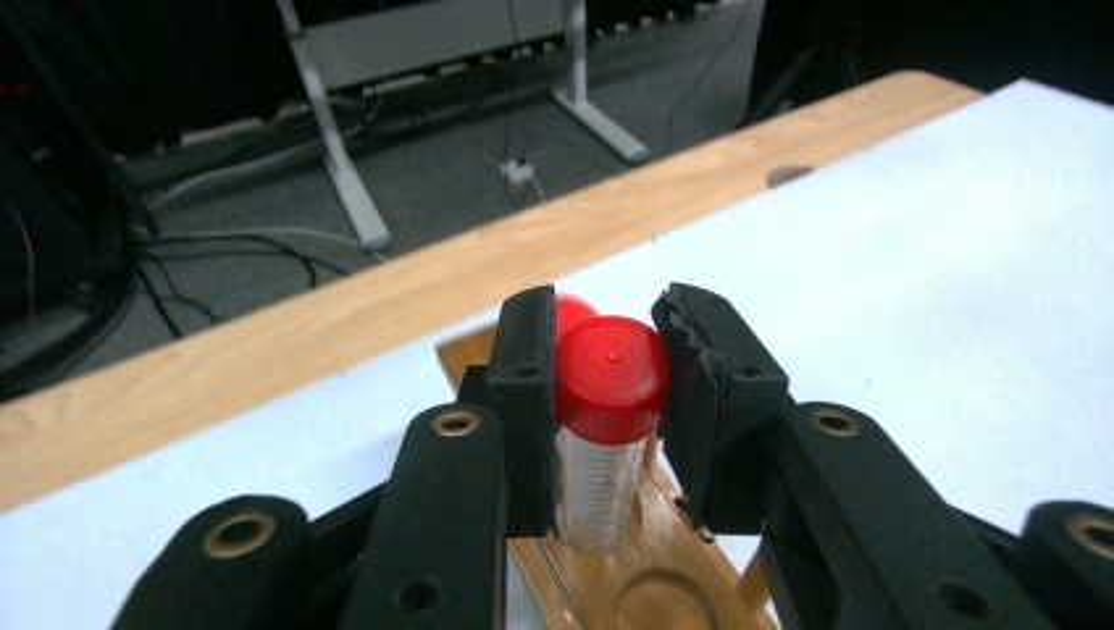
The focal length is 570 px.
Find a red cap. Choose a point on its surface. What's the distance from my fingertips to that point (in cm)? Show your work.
Where the fingertips would meet: at (605, 354), depth ≈ 11.4 cm
Red cap: at (613, 374), depth ≈ 8.9 cm
Forward = object depth − fingertip depth = 8.9 − 11.4 = -2.5 cm
Right of the fingertips ≈ -0.1 cm
Down from the fingertips ≈ 0.2 cm
Distance = √(forward² + right² + down²) = √((-2.5)² + (-0.1)² + 0.2²) = 2.5 cm
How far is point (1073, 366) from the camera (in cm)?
27.6
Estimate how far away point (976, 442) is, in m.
0.250
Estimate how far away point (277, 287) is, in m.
1.302
